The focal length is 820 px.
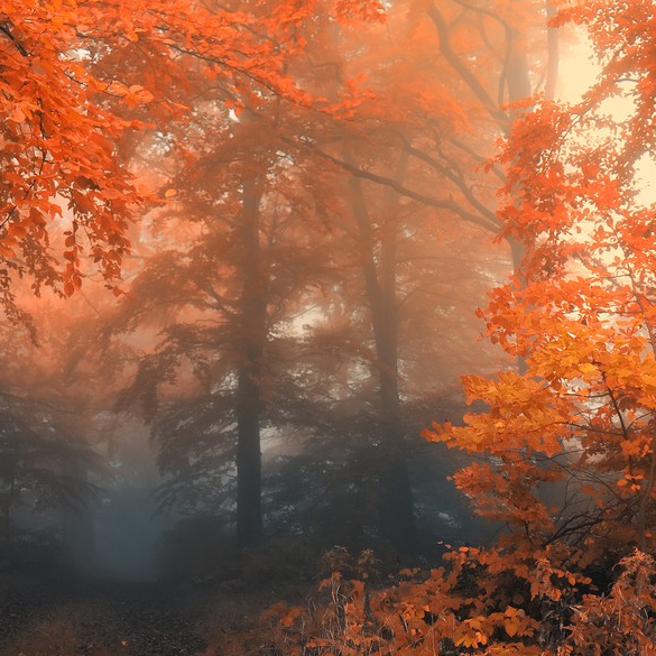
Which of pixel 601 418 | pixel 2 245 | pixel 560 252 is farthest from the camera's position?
pixel 560 252

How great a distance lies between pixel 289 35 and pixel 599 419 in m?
7.54

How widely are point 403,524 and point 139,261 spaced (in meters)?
11.9

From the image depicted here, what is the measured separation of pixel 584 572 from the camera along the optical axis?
662cm

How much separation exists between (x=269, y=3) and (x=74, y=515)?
19.8 metres

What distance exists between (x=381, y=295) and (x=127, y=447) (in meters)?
16.0

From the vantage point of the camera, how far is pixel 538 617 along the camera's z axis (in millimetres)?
5920

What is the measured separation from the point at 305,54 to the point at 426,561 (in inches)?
349

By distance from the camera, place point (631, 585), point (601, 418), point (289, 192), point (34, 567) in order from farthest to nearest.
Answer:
point (34, 567) → point (289, 192) → point (601, 418) → point (631, 585)

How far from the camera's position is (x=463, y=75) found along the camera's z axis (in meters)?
13.8

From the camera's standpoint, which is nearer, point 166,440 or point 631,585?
point 631,585

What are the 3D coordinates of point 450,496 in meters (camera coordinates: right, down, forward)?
(3.06, 4.19, 20.57)

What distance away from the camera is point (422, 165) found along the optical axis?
18894 mm

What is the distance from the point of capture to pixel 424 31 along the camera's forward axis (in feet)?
50.8

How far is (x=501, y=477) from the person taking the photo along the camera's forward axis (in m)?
6.19

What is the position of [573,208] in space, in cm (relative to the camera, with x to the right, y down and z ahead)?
(250, -122, 824)

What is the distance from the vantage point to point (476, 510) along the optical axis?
627cm

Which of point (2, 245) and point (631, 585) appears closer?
point (2, 245)

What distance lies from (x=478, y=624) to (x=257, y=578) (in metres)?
9.13

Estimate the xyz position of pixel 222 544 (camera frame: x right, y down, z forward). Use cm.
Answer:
(-227, 468, 1811)

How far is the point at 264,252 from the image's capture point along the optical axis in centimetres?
1627

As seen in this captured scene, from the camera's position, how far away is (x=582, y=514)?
6.41 m

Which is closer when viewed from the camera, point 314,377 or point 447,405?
point 447,405
